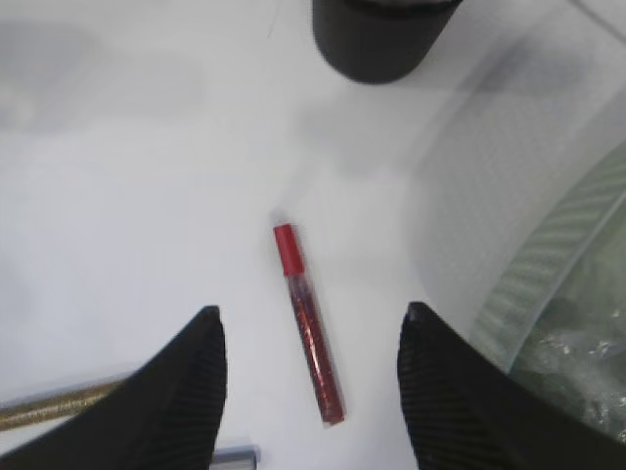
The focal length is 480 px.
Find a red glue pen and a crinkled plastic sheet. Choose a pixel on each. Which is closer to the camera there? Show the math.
Red glue pen: pixel (308, 324), depth ≈ 30.0 cm
Crinkled plastic sheet: pixel (577, 363), depth ≈ 27.1 cm
Compare the depths: 27.1 < 30.0
Closer: crinkled plastic sheet
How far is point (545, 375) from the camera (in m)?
0.272
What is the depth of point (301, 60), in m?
0.320
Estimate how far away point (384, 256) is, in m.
0.312
